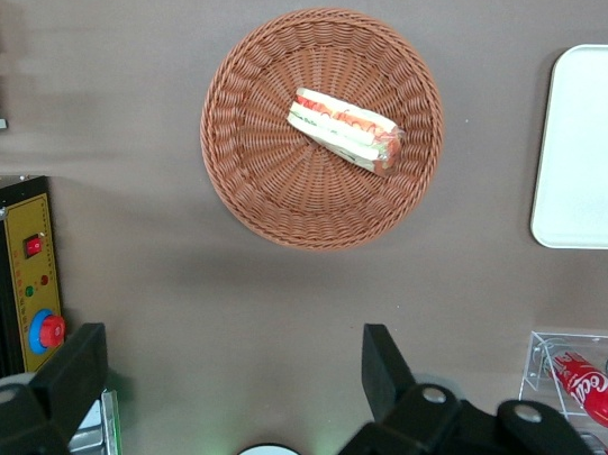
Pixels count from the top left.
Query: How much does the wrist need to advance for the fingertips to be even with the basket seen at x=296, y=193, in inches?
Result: around 16.7 in
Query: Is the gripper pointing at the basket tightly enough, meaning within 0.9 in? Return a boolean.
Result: false
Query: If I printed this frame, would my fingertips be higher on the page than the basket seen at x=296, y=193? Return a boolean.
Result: false
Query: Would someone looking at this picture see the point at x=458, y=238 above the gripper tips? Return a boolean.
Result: true
